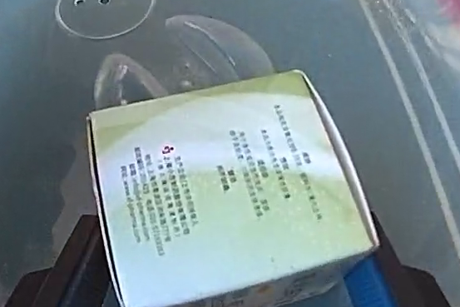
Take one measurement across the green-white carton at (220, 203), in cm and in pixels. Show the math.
Physical span ≈ 5.0 cm
Edges: (104, 228), (356, 174)
Span in pixels = sqrt((356 - 104)^2 + (228 - 174)^2) = 258 px
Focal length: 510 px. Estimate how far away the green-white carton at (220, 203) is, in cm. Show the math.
Distance = focal length * physical span / span in pixels = 510 * 5.0 / 258 = 9.9 cm
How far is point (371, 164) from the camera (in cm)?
15.4
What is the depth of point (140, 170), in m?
0.10
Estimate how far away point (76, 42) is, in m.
0.18
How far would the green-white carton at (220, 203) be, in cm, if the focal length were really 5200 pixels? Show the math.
Distance = focal length * physical span / span in pixels = 5200 * 5.0 / 258 = 100.8 cm
